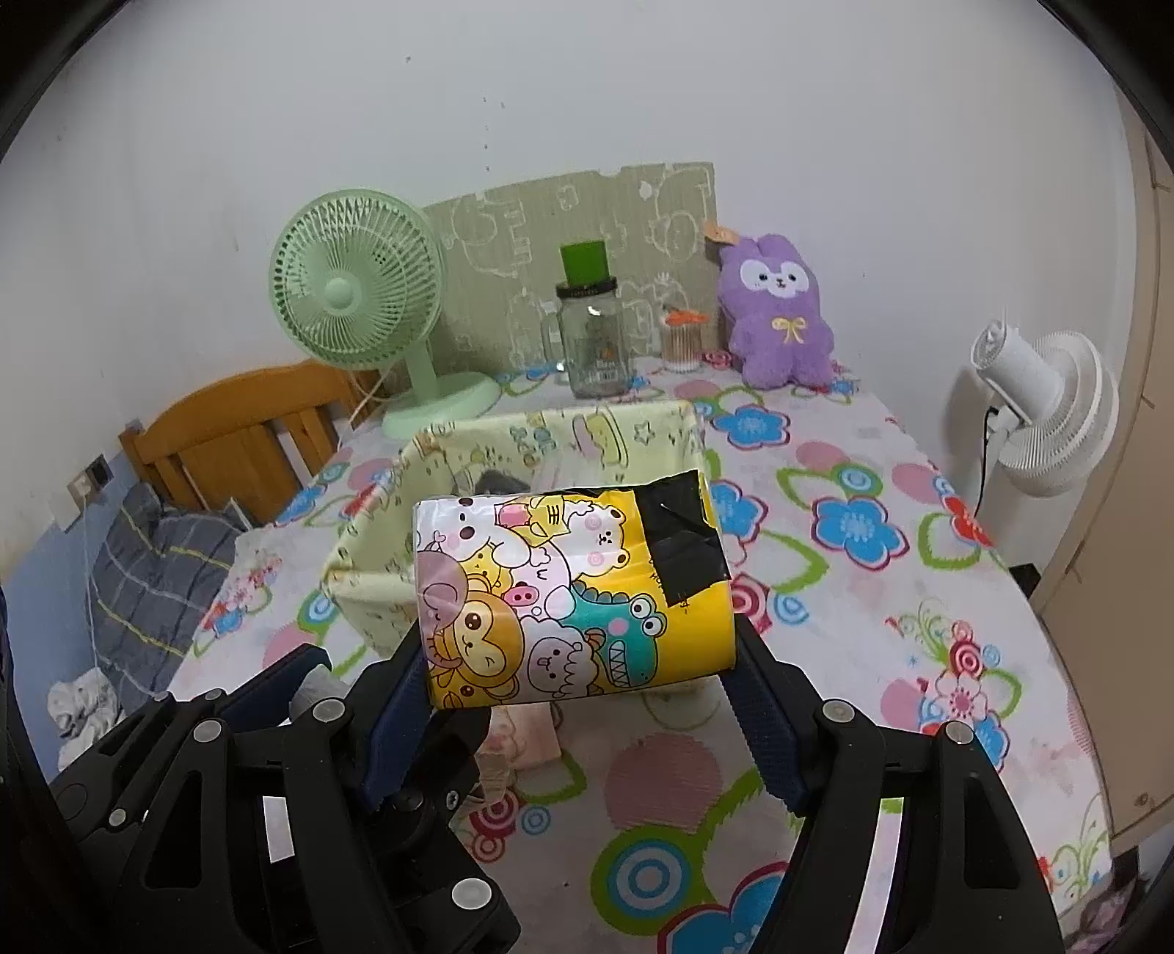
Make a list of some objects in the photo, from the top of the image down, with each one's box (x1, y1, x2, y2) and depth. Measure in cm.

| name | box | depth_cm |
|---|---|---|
| green patterned board | [425, 162, 718, 374] | 55.8 |
| green desk fan | [270, 189, 500, 440] | 37.8 |
| purple plush toy | [718, 235, 834, 389] | 46.7 |
| glass mug jar | [556, 276, 632, 398] | 48.1 |
| pale green fabric basket | [323, 401, 705, 655] | 19.8 |

